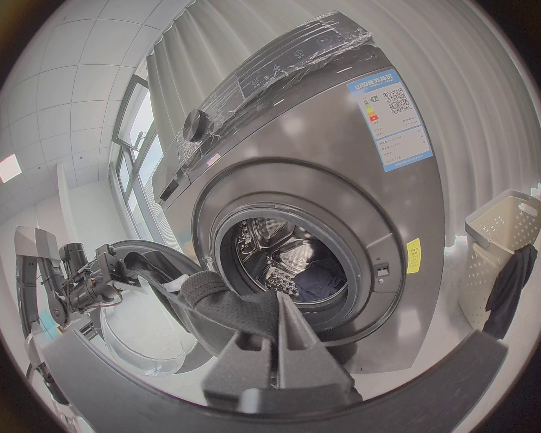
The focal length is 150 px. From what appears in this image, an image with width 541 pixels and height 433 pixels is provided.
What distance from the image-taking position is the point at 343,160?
0.499 feet

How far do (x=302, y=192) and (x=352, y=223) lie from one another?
0.263 ft

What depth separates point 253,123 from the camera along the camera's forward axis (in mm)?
178

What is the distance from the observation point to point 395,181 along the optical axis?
13.2 centimetres

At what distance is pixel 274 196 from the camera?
8.64 inches

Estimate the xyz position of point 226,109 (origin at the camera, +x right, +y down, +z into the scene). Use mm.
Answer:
(-65, -157, 182)

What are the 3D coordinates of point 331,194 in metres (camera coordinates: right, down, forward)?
(0.078, -0.028, 0.178)

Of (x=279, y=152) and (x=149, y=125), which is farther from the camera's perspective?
(x=149, y=125)

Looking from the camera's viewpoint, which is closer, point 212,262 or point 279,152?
point 279,152

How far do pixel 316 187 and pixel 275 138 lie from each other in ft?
0.271

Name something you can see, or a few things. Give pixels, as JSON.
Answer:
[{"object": "dark cloth", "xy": [510, 288]}]

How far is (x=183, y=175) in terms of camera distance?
0.273 meters

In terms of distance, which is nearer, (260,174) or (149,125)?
(260,174)

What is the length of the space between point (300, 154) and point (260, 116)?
7.5cm

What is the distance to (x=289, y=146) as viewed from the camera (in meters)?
0.172

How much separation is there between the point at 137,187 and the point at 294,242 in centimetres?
287.7

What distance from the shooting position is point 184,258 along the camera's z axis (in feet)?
1.102

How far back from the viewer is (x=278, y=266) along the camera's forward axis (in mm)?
636
